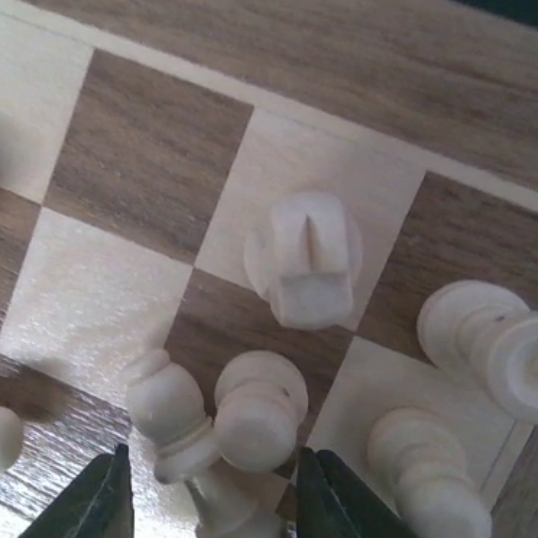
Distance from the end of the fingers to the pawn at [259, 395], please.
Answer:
It's 24 millimeters.
